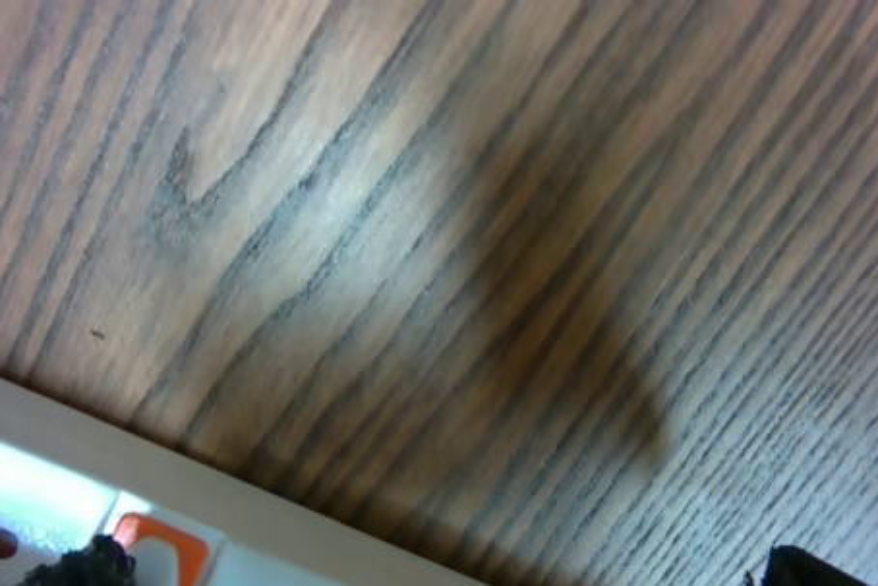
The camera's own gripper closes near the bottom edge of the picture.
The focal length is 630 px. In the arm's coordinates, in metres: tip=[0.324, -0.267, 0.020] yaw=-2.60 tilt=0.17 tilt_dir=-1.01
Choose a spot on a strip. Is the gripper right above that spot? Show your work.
Strip: pixel (310, 571)
Where the gripper would land: (458, 487)
Gap right in the image ≈ -0.025 m
Gap up in the image ≈ -0.006 m
Image right, in the arm's axes = (cos(yaw), sin(yaw)) = (cos(-2.60), sin(-2.60)) = (-0.857, -0.516)
Image up, in the arm's axes = (-sin(yaw), cos(yaw)) = (0.516, -0.857)
Move = gap right × image right + gap up × image up = -0.025 × (-0.857, -0.516) + (-0.006) × (0.516, -0.857) = (0.018, 0.018) m
Target = tip + move = (0.324, -0.267) + (0.018, 0.018) = (0.342, -0.249) m
Length of the move = √(0.018² + 0.018²) = 0.025 m
Lined up (within 0.02 m)? 0.025 ≥ 0.02, so no
